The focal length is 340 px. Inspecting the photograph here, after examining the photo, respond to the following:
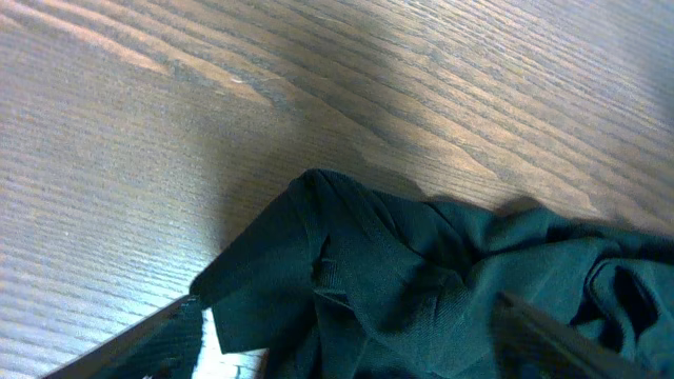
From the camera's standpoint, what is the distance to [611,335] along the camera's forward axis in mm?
239

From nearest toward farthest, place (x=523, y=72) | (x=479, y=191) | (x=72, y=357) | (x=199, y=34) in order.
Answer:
(x=72, y=357)
(x=199, y=34)
(x=479, y=191)
(x=523, y=72)

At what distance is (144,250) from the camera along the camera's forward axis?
18.1cm

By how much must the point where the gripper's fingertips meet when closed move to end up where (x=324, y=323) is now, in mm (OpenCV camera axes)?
(-7, 39, 90)

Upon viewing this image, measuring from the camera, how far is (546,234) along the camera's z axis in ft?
0.768

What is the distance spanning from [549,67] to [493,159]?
0.301 feet

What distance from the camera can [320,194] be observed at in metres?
0.193

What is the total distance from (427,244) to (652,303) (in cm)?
18.0

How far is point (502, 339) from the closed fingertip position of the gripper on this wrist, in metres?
0.044

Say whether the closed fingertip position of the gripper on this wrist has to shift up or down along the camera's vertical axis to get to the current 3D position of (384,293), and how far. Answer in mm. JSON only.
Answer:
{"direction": "down", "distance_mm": 24}

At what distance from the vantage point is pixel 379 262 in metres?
0.193

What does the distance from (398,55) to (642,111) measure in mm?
215

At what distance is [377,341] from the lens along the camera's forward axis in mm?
189

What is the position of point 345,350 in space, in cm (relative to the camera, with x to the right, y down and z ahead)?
(0.3, 8.6, 18.4)

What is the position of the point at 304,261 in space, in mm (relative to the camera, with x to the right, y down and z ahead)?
(-19, 39, 185)

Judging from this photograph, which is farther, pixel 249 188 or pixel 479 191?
pixel 479 191

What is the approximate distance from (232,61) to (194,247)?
0.110m

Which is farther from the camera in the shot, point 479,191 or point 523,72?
point 523,72

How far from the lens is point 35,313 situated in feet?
0.547

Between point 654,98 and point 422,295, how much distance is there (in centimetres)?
26.8

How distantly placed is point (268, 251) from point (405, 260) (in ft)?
0.257

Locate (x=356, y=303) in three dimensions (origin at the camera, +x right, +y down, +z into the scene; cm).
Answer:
(0.9, 6.3, 18.8)

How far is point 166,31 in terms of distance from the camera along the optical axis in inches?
7.70

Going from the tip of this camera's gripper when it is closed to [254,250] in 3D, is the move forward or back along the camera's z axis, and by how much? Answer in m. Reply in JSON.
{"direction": "forward", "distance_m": 0.085}

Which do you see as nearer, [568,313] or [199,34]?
[199,34]

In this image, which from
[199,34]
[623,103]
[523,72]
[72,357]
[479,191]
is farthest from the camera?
[623,103]

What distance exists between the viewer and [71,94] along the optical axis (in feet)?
0.592
